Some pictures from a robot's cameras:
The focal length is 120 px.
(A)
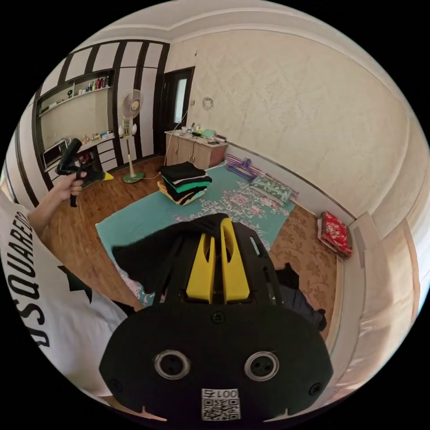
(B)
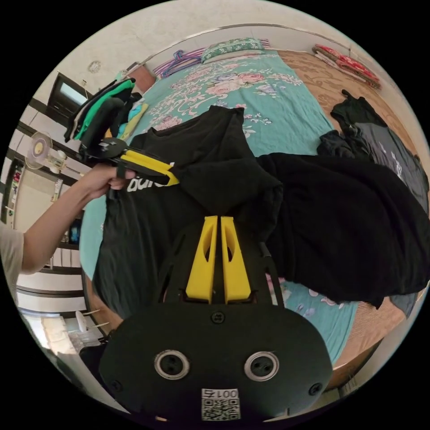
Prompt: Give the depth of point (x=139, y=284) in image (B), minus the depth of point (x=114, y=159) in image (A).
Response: -2.09 m.

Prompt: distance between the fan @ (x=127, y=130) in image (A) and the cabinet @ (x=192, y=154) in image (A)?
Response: Approx. 1.47 m.

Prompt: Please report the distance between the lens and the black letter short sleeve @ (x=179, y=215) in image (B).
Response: Approx. 0.27 m.

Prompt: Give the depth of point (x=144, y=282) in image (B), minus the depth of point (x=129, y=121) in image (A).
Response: -1.39 m.

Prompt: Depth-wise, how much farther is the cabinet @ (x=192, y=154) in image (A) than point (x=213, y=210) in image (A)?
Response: Approx. 0.85 m.

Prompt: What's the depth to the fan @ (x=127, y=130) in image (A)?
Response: Approx. 1.74 m.

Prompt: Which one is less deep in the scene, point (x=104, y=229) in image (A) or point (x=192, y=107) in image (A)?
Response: Point (x=104, y=229) in image (A).

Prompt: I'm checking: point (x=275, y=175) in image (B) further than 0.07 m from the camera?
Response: Yes.

